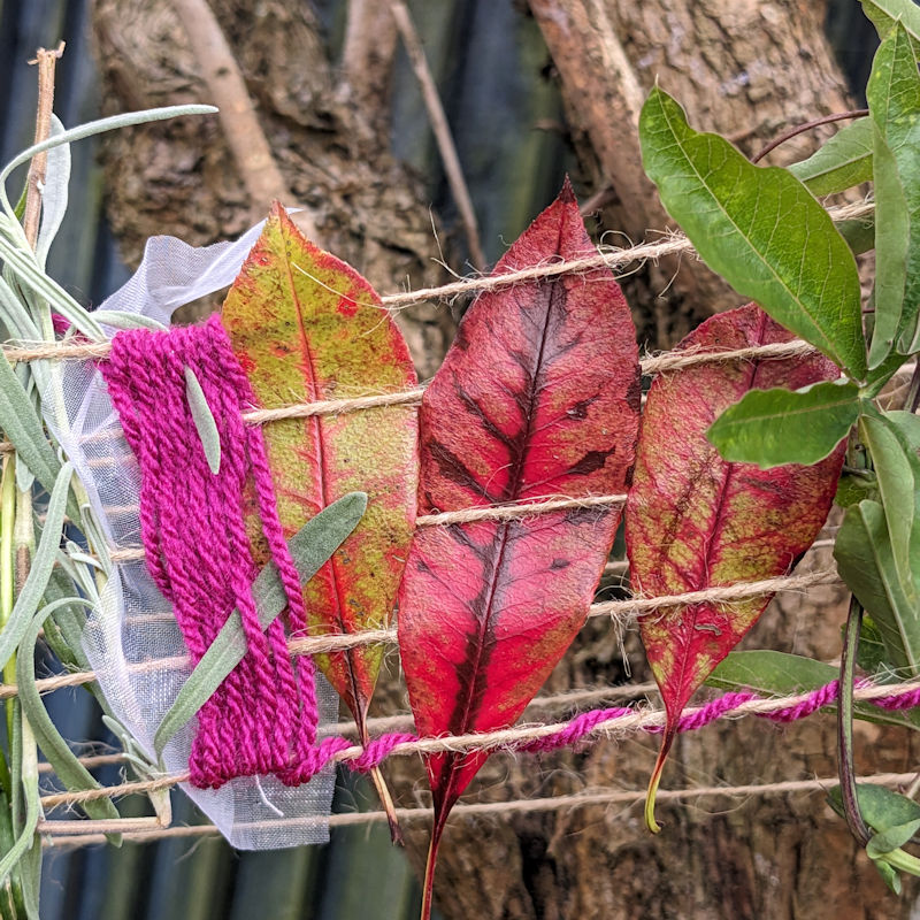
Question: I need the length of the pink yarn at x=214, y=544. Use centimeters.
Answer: 7.4 cm.

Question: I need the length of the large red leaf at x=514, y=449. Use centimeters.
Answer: 12.1 cm.

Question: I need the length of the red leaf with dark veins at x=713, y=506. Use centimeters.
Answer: 8.8 cm.

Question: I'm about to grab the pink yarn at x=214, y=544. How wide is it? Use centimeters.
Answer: 2.2 cm.

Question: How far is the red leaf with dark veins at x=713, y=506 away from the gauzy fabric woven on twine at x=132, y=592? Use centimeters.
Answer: 9.8 cm.

